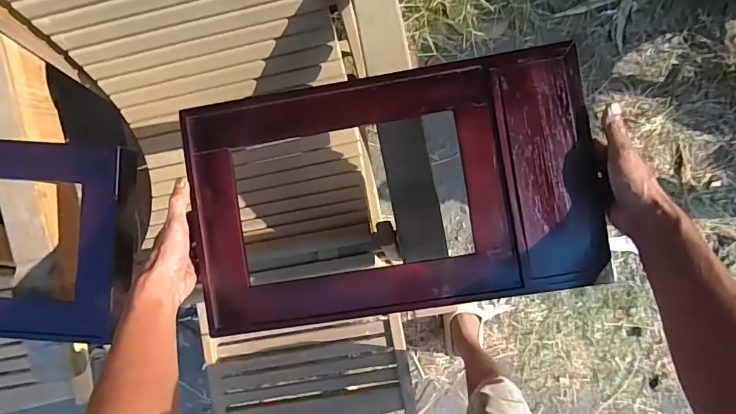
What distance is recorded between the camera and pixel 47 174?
3.330 ft

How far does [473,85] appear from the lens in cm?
56.0

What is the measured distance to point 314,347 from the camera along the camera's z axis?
45.36 inches

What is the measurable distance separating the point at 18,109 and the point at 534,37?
1.11 m

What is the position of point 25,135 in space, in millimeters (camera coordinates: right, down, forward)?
(-572, -119, 736)

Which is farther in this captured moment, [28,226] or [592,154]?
[28,226]

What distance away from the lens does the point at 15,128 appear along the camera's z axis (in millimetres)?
731

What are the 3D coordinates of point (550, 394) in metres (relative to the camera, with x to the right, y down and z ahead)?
(0.487, 0.501, 1.178)

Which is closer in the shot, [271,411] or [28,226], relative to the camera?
[28,226]

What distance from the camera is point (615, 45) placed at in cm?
111.1

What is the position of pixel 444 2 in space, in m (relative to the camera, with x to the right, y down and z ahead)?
(0.186, -0.497, 1.073)

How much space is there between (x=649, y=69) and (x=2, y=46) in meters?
1.36

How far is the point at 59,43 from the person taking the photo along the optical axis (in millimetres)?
750

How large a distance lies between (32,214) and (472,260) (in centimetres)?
73.2

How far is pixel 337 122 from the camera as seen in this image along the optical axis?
0.60 m

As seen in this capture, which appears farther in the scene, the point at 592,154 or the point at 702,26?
the point at 702,26

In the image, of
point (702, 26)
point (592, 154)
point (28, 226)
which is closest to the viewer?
point (592, 154)

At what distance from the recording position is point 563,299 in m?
1.17

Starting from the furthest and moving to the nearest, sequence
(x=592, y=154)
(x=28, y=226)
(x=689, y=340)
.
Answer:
(x=28, y=226)
(x=592, y=154)
(x=689, y=340)

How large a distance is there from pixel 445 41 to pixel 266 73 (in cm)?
52.1

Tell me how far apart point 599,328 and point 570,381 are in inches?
6.33

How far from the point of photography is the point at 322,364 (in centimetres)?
123.4

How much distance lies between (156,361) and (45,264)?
46.6cm
